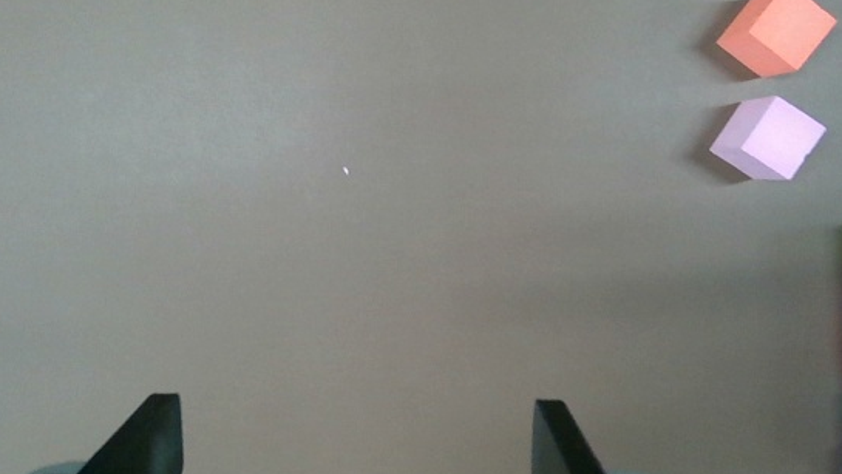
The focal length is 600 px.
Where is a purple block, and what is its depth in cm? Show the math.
Location: (770, 136)
Opposite edges: (733, 116), (802, 162)
Size in the image = √((802 − 733)² + (162 − 116)²) = 83 px
Actual size ≈ 7.9 cm
Distance from the camera = focal length × actual size ÷ size in the image = 600 × 7.9 ÷ 83 = 57.1 cm
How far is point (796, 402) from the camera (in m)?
0.66
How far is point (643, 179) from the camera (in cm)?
64.7
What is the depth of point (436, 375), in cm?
66.3
